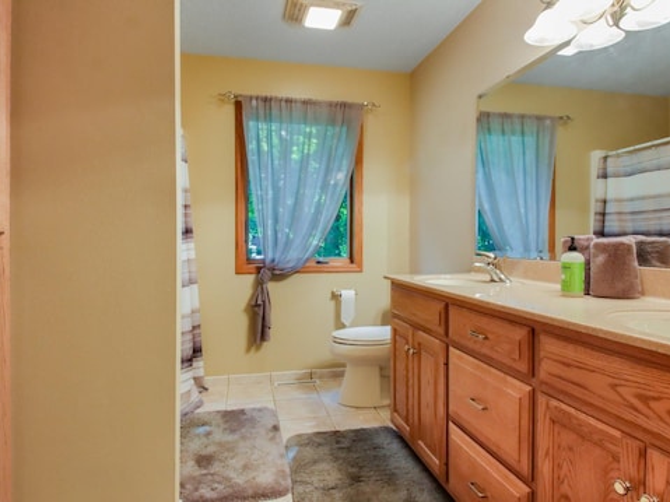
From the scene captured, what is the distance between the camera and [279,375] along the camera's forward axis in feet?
9.50

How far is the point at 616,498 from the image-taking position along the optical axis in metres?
0.87

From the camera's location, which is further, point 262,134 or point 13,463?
point 262,134

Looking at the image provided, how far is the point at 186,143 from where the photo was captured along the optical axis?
8.90ft

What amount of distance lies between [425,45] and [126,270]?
2407 mm

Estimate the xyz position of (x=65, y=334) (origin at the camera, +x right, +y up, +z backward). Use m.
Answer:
(-0.76, -0.24, -1.10)

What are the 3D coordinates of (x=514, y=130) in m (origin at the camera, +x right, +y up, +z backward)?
(0.90, 0.61, -2.03)

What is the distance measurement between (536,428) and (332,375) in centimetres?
203

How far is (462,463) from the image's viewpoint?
4.64 ft

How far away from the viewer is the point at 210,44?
2580 millimetres

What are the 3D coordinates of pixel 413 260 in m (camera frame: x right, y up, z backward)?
(0.59, -0.08, -3.03)

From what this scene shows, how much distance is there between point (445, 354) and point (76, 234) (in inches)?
52.4

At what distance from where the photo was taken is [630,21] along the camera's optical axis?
4.71 ft

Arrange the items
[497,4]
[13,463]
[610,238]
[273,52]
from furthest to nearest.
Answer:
[273,52]
[497,4]
[610,238]
[13,463]

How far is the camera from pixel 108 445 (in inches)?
44.2

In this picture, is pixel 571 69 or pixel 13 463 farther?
pixel 571 69

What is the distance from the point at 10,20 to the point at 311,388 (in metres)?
2.47

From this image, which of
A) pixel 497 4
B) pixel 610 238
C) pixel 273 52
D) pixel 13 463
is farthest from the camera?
pixel 273 52

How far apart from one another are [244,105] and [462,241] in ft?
5.65

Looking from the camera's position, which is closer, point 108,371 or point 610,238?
point 108,371

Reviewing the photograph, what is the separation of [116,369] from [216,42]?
7.35 feet

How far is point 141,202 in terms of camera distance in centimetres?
112

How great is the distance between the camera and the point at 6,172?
1.03 m
